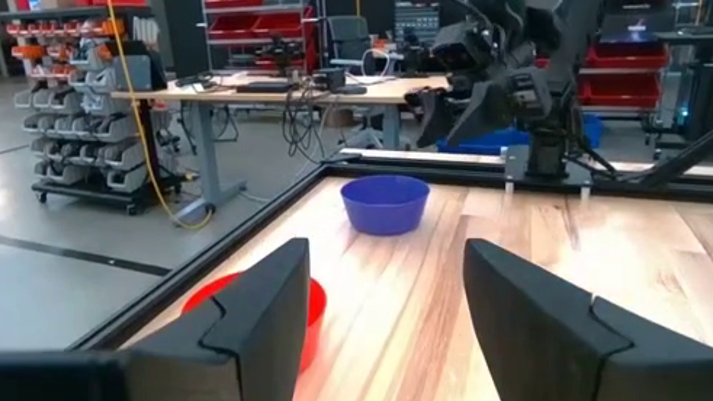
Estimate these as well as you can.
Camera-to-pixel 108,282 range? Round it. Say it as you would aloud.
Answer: two hundred thirty-five centimetres
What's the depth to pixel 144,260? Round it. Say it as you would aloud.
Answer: two hundred fifty-five centimetres
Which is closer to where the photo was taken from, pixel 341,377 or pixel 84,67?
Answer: pixel 341,377
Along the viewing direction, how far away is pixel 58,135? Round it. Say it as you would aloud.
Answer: three hundred twenty-nine centimetres
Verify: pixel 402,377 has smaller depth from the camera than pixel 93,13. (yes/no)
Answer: yes
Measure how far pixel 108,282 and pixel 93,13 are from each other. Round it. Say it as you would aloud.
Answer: one hundred sixty-nine centimetres
